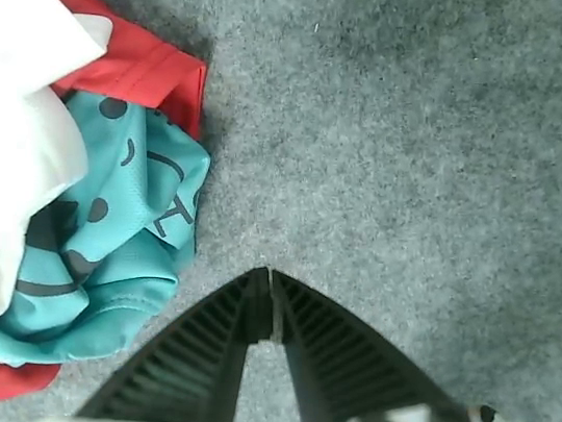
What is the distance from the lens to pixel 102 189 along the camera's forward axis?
0.176 metres

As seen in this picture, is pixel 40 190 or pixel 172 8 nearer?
pixel 40 190

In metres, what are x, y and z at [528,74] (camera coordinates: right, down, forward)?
(0.105, -0.058, 0.196)

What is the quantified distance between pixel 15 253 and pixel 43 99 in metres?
0.054

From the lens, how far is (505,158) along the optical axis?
0.681ft

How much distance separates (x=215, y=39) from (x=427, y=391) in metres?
0.167

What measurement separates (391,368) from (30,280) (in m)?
0.135

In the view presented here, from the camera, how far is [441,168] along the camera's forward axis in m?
0.211

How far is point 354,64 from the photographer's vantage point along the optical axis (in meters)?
0.200

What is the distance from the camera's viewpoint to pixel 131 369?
0.304 feet

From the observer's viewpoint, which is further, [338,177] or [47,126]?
[338,177]

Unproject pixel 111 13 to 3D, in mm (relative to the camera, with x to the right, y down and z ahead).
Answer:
(-66, -77, 185)

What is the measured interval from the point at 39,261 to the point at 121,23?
3.63 inches

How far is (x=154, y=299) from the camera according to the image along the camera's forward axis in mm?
202

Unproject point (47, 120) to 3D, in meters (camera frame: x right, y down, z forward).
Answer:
(-0.078, -0.030, 0.159)

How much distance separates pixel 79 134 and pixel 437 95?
0.145 m

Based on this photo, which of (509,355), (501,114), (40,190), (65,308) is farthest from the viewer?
(509,355)

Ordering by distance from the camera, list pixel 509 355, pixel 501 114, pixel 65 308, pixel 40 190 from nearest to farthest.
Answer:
pixel 40 190
pixel 65 308
pixel 501 114
pixel 509 355

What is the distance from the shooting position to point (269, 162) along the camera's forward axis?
0.216 m

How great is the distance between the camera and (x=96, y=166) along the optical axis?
180mm

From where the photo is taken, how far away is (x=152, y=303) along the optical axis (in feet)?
0.662

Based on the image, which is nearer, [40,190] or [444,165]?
[40,190]
